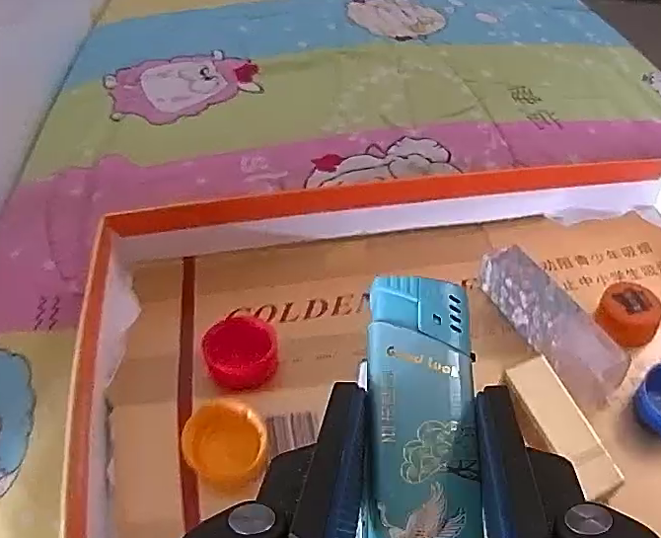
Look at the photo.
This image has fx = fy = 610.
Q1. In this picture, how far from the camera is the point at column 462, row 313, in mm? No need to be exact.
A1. 131 mm

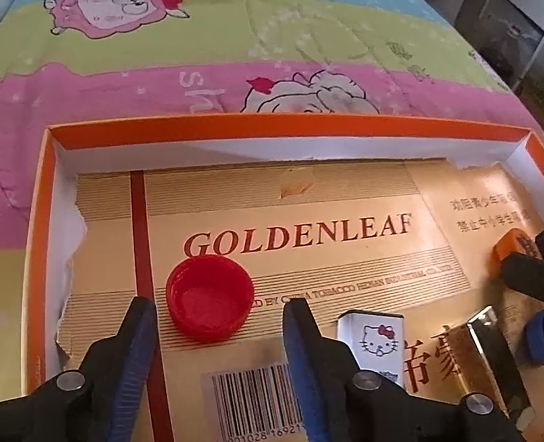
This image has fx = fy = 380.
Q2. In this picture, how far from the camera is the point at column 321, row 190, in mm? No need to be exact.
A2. 185 mm

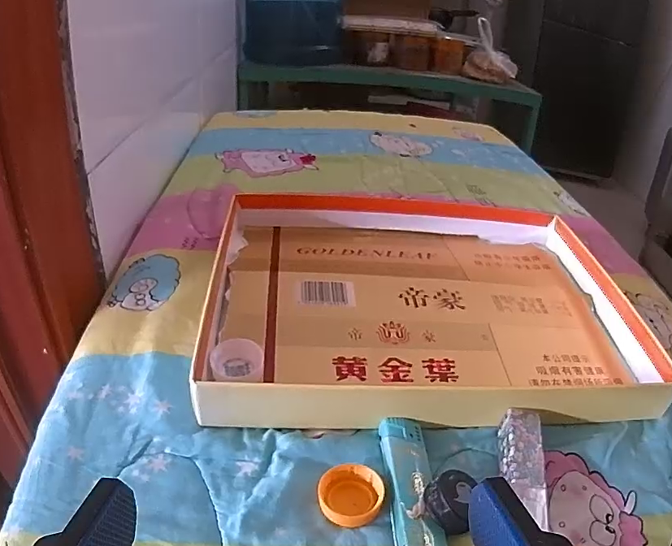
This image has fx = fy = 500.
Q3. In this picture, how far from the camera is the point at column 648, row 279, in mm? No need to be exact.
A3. 444 mm

